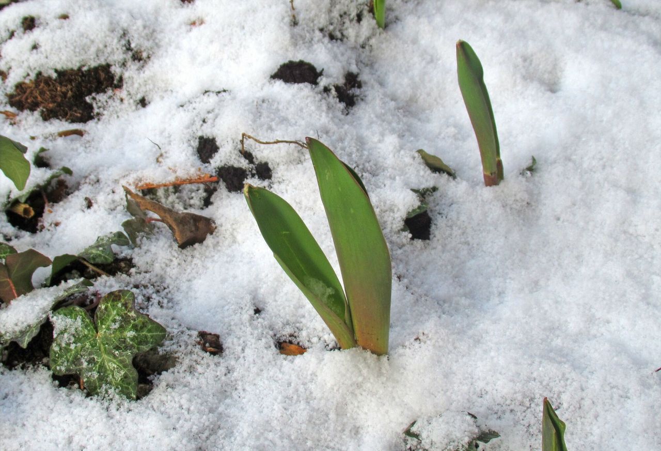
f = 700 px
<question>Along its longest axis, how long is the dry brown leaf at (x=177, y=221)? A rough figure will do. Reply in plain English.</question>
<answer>5 cm or so.</answer>
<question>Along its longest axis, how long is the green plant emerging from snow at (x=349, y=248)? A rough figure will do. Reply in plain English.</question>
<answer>9 cm or so.</answer>
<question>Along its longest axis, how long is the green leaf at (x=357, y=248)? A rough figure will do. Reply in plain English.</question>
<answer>9 cm or so.</answer>
